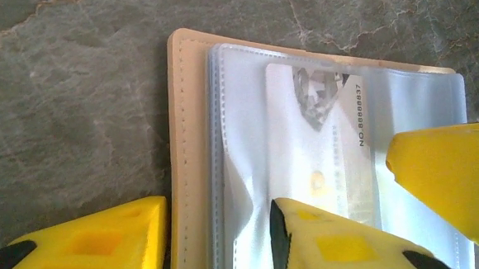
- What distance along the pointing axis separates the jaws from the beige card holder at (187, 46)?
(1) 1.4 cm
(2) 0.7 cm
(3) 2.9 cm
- 3
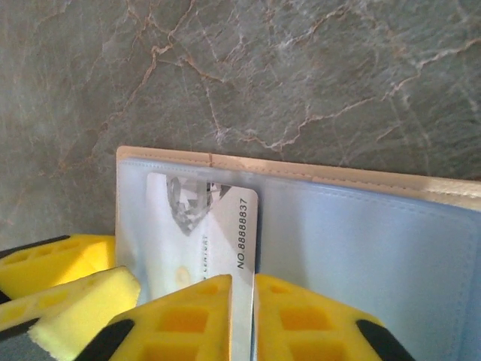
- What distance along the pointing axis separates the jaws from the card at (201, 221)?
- 2.1 cm
